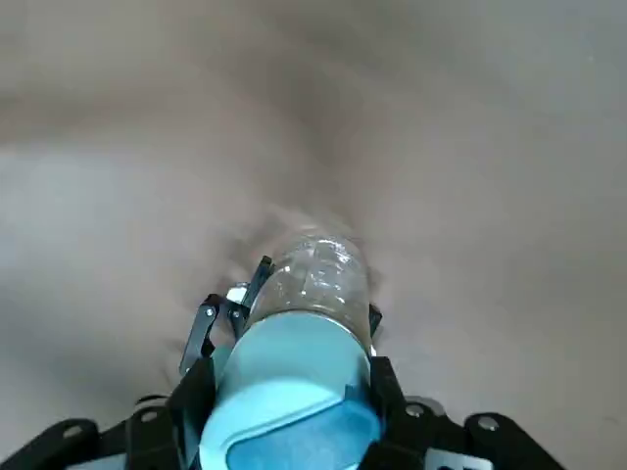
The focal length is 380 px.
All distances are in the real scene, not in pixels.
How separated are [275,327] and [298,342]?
0.046ft

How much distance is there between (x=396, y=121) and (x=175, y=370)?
0.30 metres

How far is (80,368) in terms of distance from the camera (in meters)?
0.37

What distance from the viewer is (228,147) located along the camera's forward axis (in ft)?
1.02

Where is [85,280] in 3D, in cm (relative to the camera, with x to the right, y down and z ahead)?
(-21.3, 4.1, 35.0)

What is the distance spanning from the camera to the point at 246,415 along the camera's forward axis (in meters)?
0.12

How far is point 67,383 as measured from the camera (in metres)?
0.37

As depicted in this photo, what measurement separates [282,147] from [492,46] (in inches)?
6.81

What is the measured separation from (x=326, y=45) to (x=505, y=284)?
0.24 meters

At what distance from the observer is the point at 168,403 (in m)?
0.11

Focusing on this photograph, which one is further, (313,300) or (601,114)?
(601,114)

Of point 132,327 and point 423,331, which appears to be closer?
point 423,331

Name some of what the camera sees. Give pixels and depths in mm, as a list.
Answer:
- light-blue lid (293, 392): 120 mm

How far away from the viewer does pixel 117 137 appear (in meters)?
0.32

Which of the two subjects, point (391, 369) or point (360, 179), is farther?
point (360, 179)

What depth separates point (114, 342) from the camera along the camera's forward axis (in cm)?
36.0

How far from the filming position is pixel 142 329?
35.3cm

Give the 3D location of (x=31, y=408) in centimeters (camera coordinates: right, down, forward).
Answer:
(-28.9, 17.6, 38.5)
